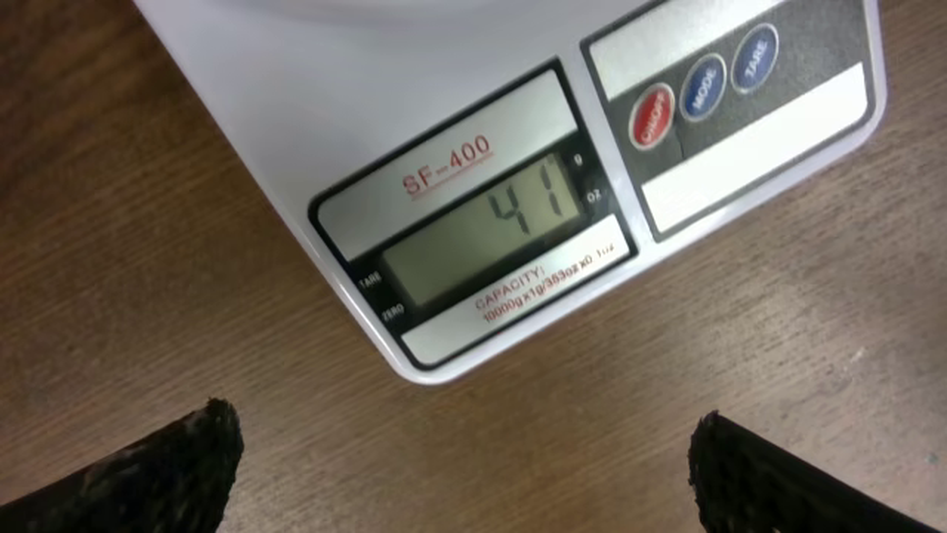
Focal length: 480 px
- How far is the scale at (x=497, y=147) displaced sideways from the gripper fingers (cm)?
- 0.6 cm to the right
- For a student exercise: find the displacement, in the gripper frame, from the fingertips to the display.
Options: 1.0 cm to the right, 3.1 cm down and 4.3 cm forward | 1.0 cm to the right, 3.1 cm up and 4.3 cm forward
- 1.0 cm to the right, 3.1 cm up and 4.3 cm forward
- What's the remaining forward stroke to the scale?
Options: 2.6 cm | 1.6 cm | 7.5 cm | 4.4 cm
- 4.4 cm
